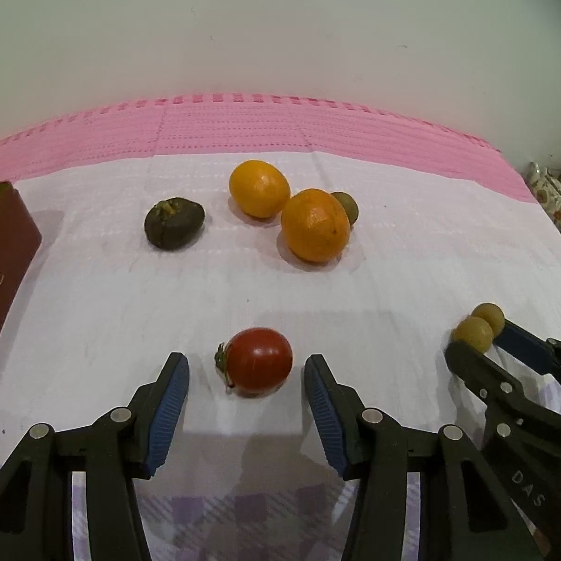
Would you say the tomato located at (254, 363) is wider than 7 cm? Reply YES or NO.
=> NO
